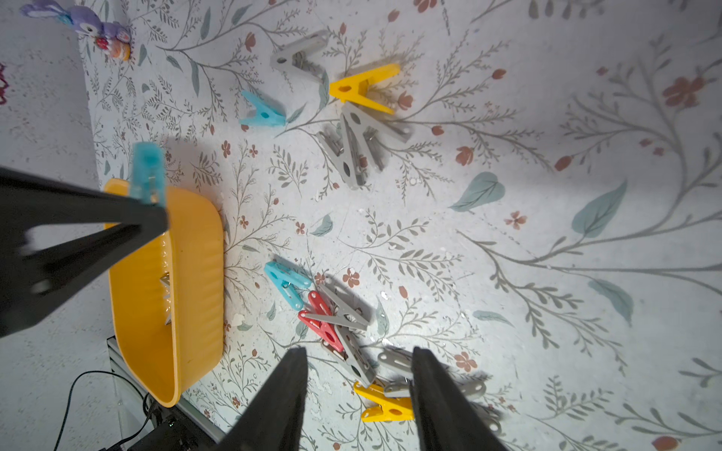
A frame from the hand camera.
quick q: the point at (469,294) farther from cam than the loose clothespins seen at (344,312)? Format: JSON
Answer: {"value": false}
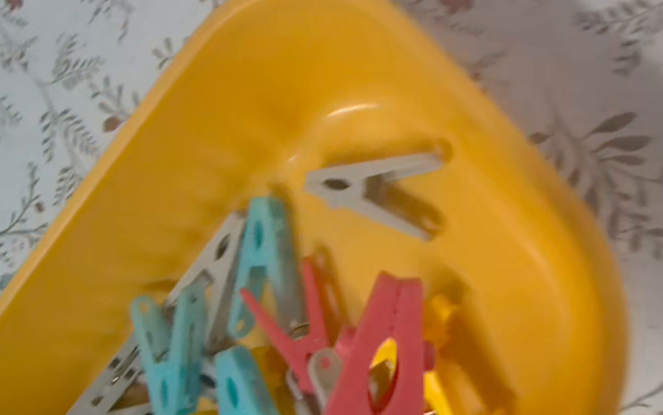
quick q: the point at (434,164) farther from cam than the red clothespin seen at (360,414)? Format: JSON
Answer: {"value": true}
